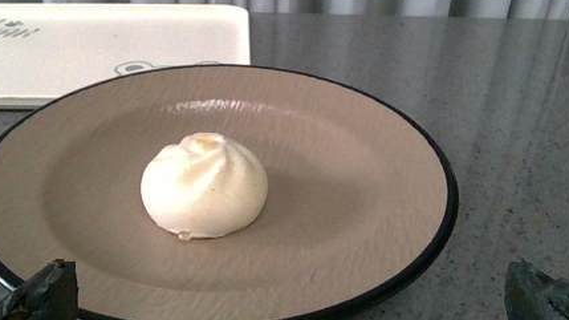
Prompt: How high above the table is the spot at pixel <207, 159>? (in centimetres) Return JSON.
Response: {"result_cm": 5.8}

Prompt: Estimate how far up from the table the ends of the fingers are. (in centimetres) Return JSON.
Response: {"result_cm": 10.4}

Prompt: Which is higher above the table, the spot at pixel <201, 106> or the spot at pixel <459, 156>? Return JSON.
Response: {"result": "spot at pixel <201, 106>"}

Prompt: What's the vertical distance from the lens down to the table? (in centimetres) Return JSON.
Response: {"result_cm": 17.4}

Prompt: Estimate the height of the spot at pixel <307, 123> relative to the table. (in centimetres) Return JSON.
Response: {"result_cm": 3.5}

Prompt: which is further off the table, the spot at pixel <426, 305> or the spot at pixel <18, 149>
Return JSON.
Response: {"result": "spot at pixel <18, 149>"}

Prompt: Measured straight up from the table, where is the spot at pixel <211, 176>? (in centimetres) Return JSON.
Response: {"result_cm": 5.3}

